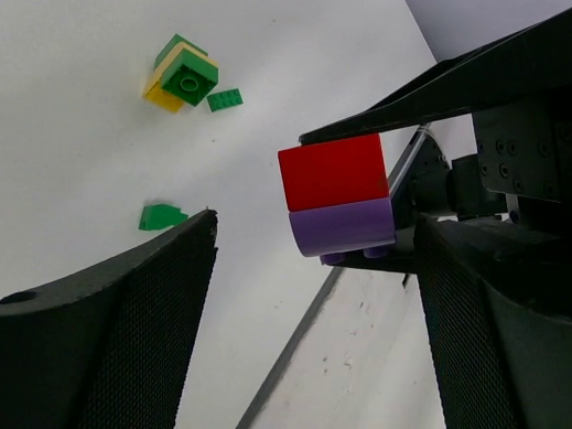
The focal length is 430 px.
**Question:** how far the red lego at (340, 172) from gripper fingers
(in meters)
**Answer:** 0.025 m

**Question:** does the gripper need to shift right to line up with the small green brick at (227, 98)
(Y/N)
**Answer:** N

